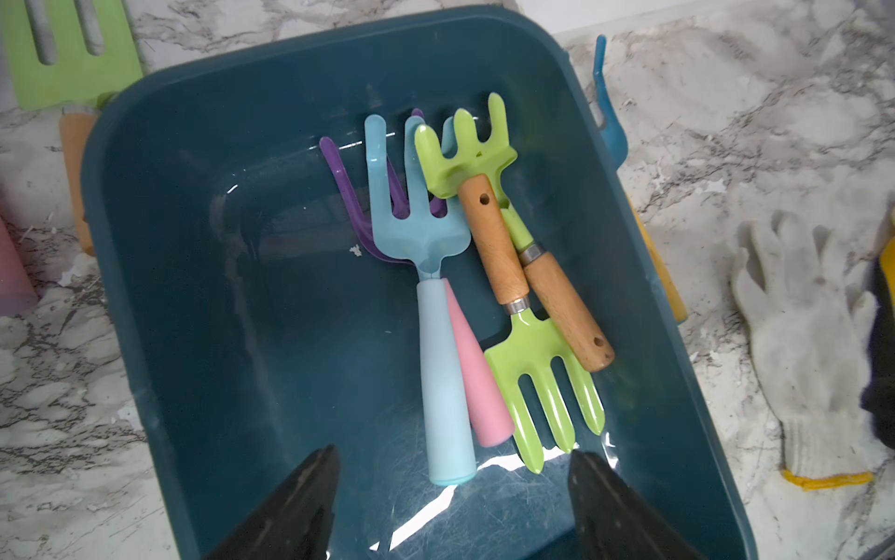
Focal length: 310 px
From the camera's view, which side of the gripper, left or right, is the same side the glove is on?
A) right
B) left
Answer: A
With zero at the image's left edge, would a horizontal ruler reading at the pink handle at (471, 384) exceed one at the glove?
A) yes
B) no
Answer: B
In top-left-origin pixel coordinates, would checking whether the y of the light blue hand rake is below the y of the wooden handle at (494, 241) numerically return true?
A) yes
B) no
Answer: B
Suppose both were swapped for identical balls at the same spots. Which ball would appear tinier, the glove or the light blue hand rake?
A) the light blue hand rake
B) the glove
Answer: B
